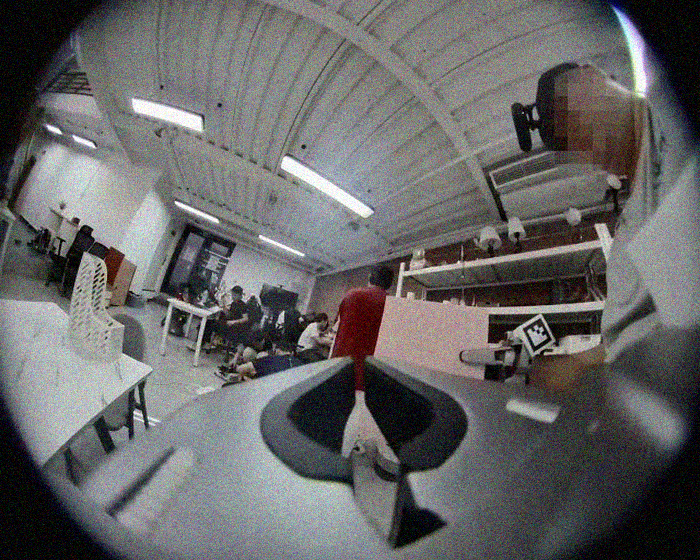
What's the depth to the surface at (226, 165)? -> Its depth is about 1.74 m.
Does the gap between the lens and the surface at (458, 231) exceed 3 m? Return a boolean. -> False
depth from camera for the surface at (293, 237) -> 4.24 m.
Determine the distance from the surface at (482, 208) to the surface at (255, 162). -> About 3.34 m, straight-line.
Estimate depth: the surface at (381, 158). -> Close to 1.64 m.
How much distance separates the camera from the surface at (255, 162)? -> Estimated at 1.93 m.
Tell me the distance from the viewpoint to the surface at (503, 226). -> Estimated at 1.62 m.
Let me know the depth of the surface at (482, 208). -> Roughly 1.87 m from the viewpoint.
